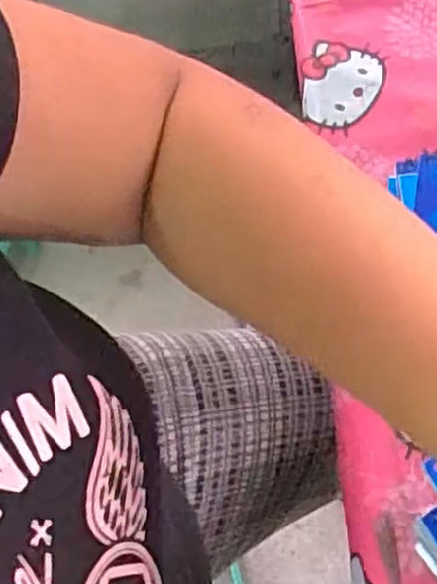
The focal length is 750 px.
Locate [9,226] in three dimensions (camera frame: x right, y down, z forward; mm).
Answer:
(-74, -24, 274)

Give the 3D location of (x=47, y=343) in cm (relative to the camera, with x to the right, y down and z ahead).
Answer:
(-6.2, 1.9, 27.8)

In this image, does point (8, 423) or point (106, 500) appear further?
point (106, 500)

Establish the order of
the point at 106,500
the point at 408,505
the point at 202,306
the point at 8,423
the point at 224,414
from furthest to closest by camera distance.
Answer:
the point at 202,306
the point at 224,414
the point at 408,505
the point at 106,500
the point at 8,423

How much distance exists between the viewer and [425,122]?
596 mm

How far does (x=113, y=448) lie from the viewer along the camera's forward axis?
0.285 m

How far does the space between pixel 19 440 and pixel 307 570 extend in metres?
0.996

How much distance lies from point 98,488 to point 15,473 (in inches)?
1.46

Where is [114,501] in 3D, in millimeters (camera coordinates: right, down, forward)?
(-38, 77, 282)

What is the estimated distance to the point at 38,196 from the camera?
0.875 feet

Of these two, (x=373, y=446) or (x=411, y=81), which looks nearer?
(x=373, y=446)

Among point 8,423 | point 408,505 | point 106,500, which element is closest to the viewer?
point 8,423

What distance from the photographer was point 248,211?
0.276 m

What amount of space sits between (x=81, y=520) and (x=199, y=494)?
292 millimetres

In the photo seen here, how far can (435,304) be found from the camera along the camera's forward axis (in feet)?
0.802

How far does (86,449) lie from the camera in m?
0.276

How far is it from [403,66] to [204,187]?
15.75 inches

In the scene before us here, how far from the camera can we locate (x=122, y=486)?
287 millimetres

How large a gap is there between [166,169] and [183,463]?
1.007 feet

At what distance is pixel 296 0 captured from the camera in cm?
64.5

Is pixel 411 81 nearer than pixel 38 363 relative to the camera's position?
No

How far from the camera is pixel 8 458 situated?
24.8 centimetres
